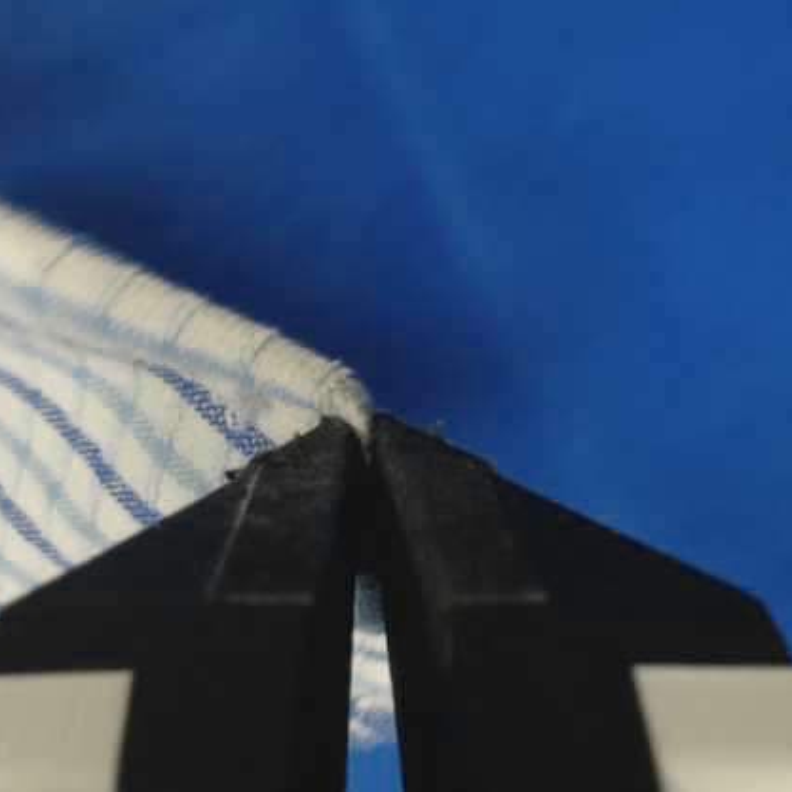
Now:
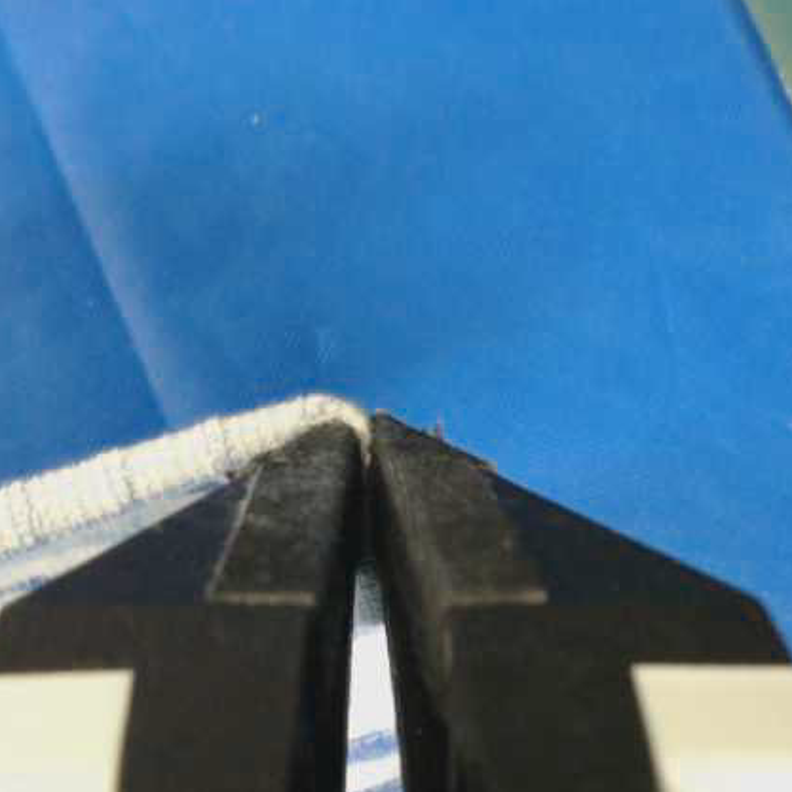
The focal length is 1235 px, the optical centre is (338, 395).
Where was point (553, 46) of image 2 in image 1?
out of view
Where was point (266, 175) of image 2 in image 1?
out of view
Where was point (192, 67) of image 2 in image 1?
out of view
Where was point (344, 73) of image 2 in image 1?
out of view
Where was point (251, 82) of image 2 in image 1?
out of view
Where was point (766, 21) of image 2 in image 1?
out of view
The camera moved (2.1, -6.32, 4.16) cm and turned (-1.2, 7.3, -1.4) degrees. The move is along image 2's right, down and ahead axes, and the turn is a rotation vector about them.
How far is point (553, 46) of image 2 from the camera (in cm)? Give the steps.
Same point in image 1: out of view, so can't triangulate
Depth by eye ≈ 31.4 cm
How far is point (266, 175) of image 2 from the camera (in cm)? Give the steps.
Same point in image 1: out of view, so can't triangulate
Depth by eye ≈ 29.8 cm
